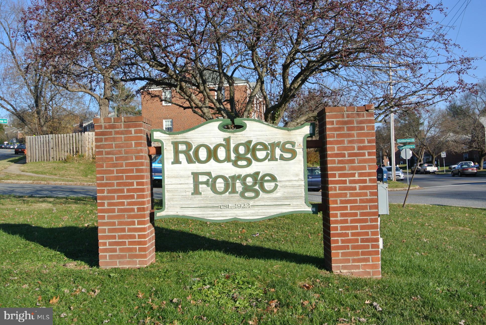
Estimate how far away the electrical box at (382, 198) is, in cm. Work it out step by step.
Opposite edges: (382, 182), (383, 214)
Real size ≈ 34.9 cm
Size in pixels = √((383 − 382)² + (214 − 182)²) = 32 px
Focal length ≈ 500 px
Distance = focal length × real size ÷ size in pixels = 500 × 34.9 ÷ 32 = 545.3 cm
